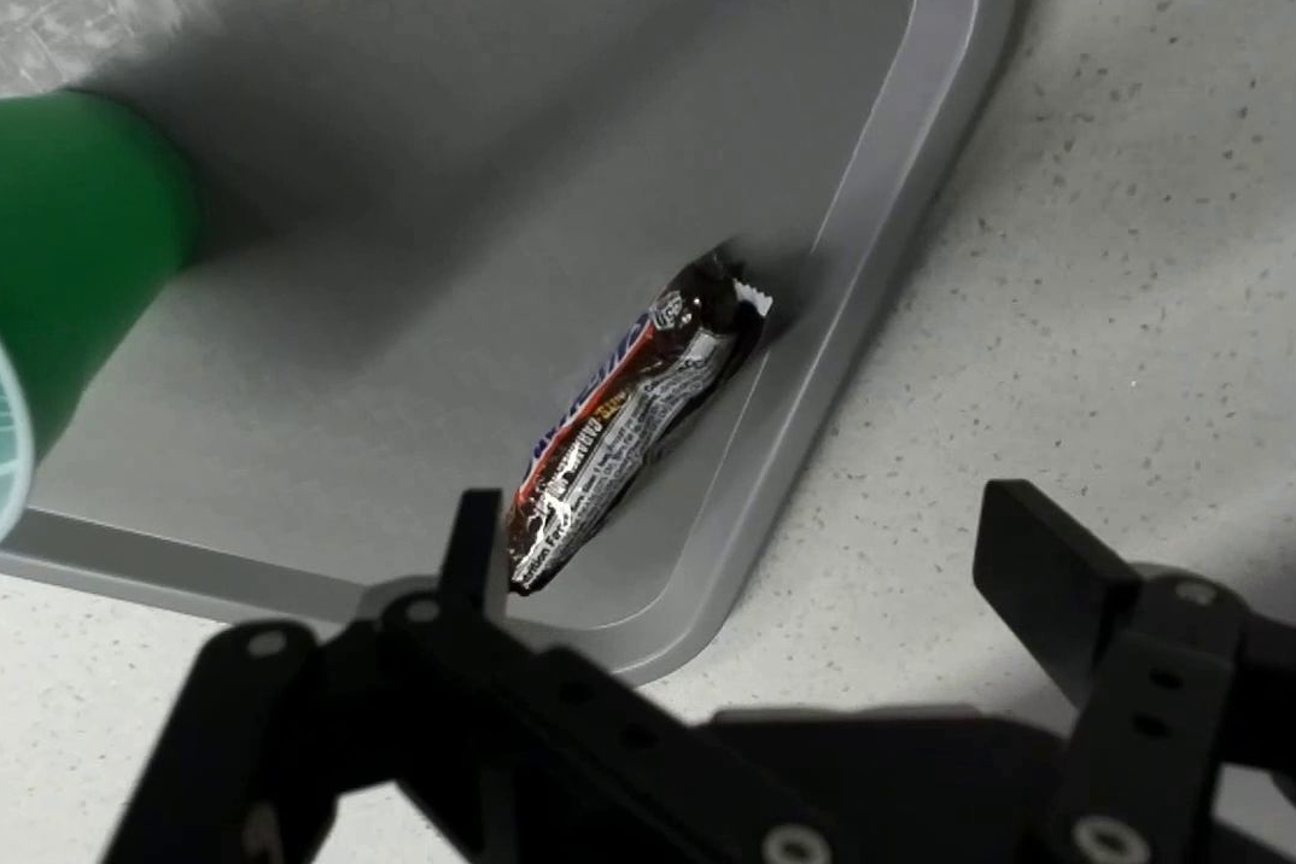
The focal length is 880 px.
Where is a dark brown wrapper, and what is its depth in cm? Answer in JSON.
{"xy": [630, 419], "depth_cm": 26.7}
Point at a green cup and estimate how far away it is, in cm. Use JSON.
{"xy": [75, 214], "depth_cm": 17.4}
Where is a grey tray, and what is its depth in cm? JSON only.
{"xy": [781, 443], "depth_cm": 28.2}
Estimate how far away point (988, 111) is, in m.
0.233
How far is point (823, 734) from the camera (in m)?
0.095
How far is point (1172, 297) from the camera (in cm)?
26.1
